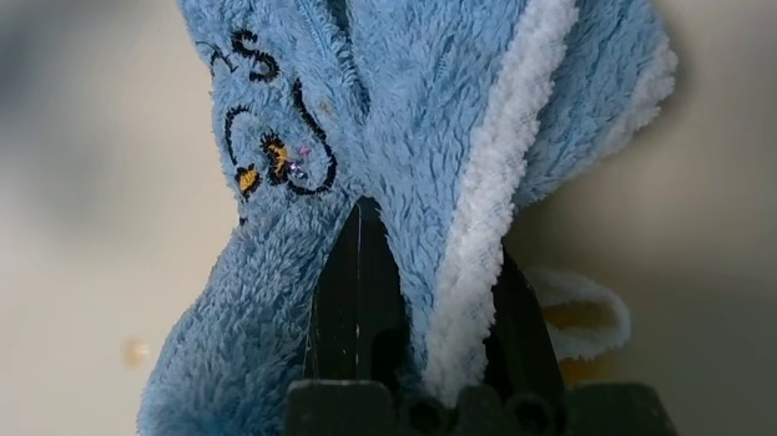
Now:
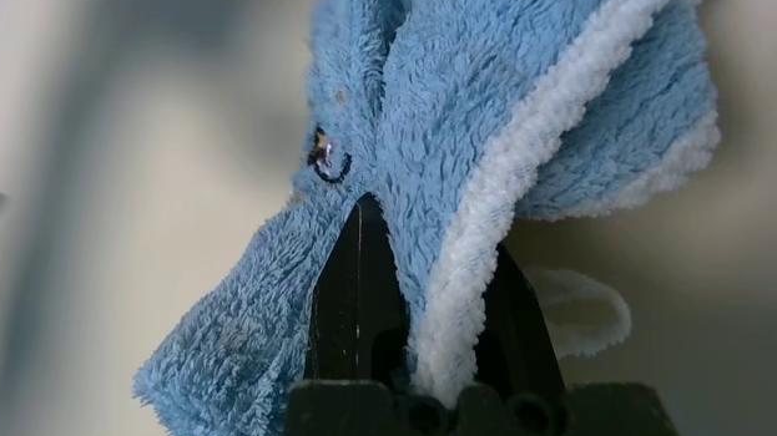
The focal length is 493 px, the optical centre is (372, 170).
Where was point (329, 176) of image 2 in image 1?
moved
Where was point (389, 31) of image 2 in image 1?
moved
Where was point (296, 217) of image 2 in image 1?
moved
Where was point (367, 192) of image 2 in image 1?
moved
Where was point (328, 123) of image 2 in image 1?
moved
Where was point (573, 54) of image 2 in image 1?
moved
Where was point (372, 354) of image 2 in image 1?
on the gripper
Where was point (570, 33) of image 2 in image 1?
moved
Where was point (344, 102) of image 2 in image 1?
moved
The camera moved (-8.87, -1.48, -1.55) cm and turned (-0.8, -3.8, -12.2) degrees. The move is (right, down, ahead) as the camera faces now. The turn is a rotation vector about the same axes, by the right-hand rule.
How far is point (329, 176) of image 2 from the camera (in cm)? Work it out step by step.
In image 1: it moved, so can't triangulate
Depth by eye ≈ 12.0 cm
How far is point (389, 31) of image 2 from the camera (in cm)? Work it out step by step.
In image 1: it moved, so can't triangulate
Depth by eye ≈ 12.1 cm
